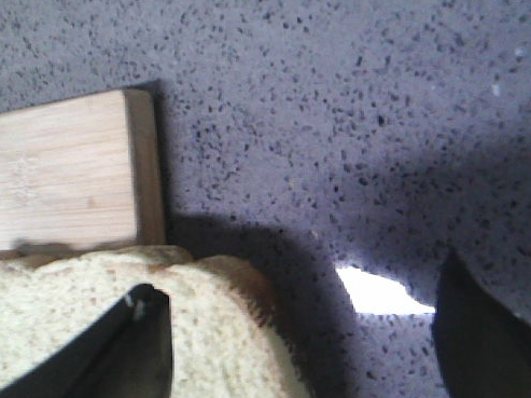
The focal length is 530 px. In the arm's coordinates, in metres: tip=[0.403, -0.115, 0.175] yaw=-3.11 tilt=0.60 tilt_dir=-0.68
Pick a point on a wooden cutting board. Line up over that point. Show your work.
Wooden cutting board: pixel (58, 175)
Going straight down, the gripper lands at: (392, 270)
Offset right in the image ~ -0.134 m
Offset up in the image ~ 0.035 m
Image right, in the arm's axes = (cos(yaw), sin(yaw)) = (cos(-3.11), sin(-3.11)) = (-1.000, -0.032)
Image up, in the arm's axes = (-sin(yaw), cos(yaw)) = (0.032, -1.000)
Move = offset right * image right + offset up * image up = -0.134 * (-1.000, -0.032) + 0.035 * (0.032, -1.000) = (0.135, -0.031) m
Goal = tip + move = (0.403, -0.115) + (0.135, -0.031) = (0.538, -0.146) m
Length of the move = sqrt(0.135**2 + (-0.031)**2) = 0.139 m
Lined up already (within 0.02 m)? 0.139 >= 0.02, so no
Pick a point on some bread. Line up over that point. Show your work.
Bread: pixel (240, 390)
Going straight down, the gripper lands at: (392, 270)
Offset right in the image ~ -0.039 m
Offset up in the image ~ -0.034 m
Image right, in the arm's axes = (cos(yaw), sin(yaw)) = (cos(-3.11), sin(-3.11)) = (-1.000, -0.032)
Image up, in the arm's axes = (-sin(yaw), cos(yaw)) = (0.032, -1.000)
Move = offset right * image right + offset up * image up = -0.039 * (-1.000, -0.032) + (-0.034) * (0.032, -1.000) = (0.038, 0.035) m
Goal = tip + move = (0.403, -0.115) + (0.038, 0.035) = (0.441, -0.080) m
Length of the move = sqrt(0.038**2 + 0.035**2) = 0.052 m
Lined up already (within 0.02 m)? 0.052 >= 0.02, so no
